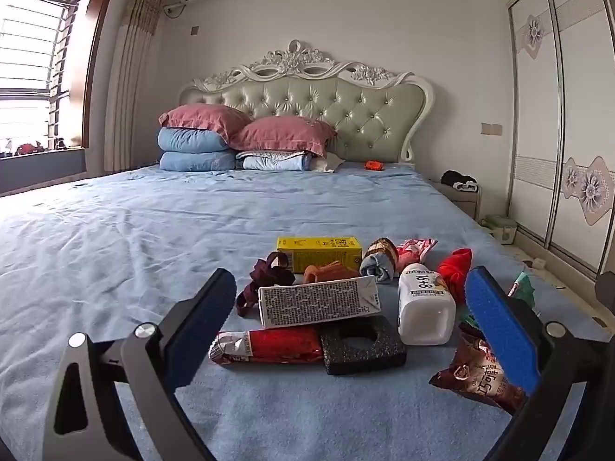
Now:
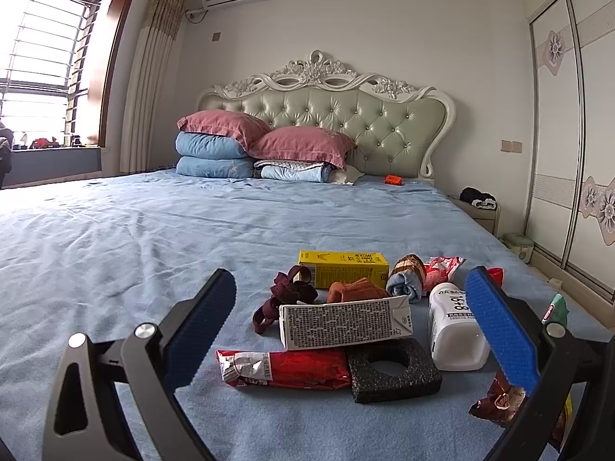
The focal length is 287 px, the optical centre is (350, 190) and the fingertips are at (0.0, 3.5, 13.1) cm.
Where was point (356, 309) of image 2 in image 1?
[326, 289]
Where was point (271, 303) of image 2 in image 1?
[251, 287]
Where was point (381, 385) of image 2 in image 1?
[350, 357]
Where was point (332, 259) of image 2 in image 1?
[308, 245]
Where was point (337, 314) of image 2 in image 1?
[308, 293]
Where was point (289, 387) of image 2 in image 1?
[268, 361]
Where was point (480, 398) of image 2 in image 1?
[441, 369]
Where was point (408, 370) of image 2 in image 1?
[375, 344]
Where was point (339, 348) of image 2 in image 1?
[312, 325]
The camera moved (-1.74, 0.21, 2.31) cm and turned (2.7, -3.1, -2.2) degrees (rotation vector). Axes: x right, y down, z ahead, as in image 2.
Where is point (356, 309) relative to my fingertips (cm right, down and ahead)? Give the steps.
Match in image 1: (326, 289)
Lens distortion: too large to triangulate
Estimated depth ~ 22.2 cm
Right of the camera ~ 0.5 cm
Down from the camera ~ 9.8 cm
Offset = (right, down, depth) - fingertips = (0.5, 9.8, 22.2) - (0.0, 3.5, 13.1) = (0.5, 6.3, 9.1) cm
Would closing now pinch that exact spot? no
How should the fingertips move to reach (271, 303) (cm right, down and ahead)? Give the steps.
Match in image 1: (251, 287)
Lens distortion: small
Without the rotation = (251, 287) rotated by (-2.7, 3.1, 2.2) degrees = (263, 297)
Disparity in x = 263 - 271 = -8 px, too small to triangulate
Estimated depth ~ 25.5 cm
Right of the camera ~ -7.7 cm
Down from the camera ~ 10.9 cm
Offset = (right, down, depth) - fingertips = (-7.7, 10.9, 25.5) - (0.0, 3.5, 13.1) = (-7.7, 7.4, 12.4) cm
Would closing now pinch that exact spot? no
